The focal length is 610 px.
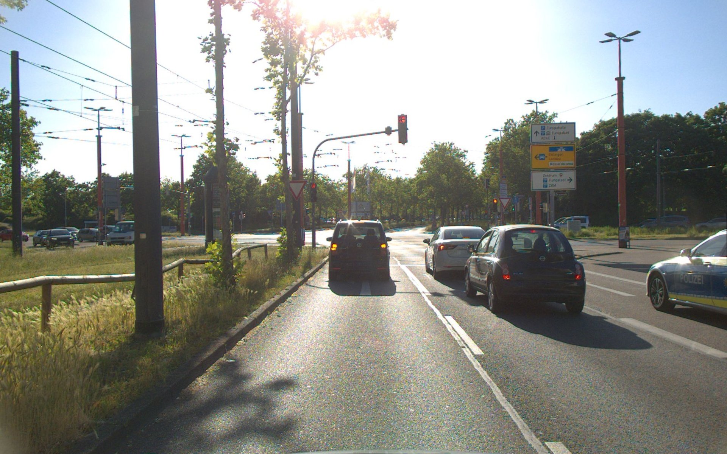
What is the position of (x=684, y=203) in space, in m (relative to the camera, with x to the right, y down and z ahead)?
(40.72, -2.39, 79.06)

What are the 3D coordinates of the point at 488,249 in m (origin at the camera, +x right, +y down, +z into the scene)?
(2.34, 0.49, 12.05)

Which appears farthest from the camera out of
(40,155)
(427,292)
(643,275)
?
(40,155)

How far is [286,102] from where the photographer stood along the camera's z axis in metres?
20.9

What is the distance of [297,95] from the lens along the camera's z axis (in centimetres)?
2317

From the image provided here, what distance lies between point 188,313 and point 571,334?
17.8 ft

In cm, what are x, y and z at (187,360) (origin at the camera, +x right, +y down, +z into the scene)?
(-187, 135, 630)

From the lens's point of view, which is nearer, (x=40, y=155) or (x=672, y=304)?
(x=672, y=304)

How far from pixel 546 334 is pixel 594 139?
76.7 m

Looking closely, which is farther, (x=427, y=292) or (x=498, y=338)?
(x=427, y=292)

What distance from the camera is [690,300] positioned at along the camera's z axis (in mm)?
10251

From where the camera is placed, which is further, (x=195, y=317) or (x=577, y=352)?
(x=195, y=317)

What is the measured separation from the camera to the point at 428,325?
9338 mm

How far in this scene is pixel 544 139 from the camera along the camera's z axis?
31.0 meters

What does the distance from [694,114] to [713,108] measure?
7.26ft

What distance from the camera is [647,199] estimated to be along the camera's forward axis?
74.7 metres

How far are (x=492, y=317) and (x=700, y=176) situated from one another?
68282 millimetres

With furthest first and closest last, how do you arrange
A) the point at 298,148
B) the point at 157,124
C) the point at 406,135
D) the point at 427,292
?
the point at 298,148 → the point at 406,135 → the point at 427,292 → the point at 157,124

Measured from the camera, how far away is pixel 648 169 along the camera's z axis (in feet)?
237

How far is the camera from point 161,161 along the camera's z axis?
24.8ft

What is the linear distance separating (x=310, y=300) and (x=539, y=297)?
4498 millimetres

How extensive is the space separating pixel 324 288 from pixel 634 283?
8.12m

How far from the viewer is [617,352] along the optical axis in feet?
24.5
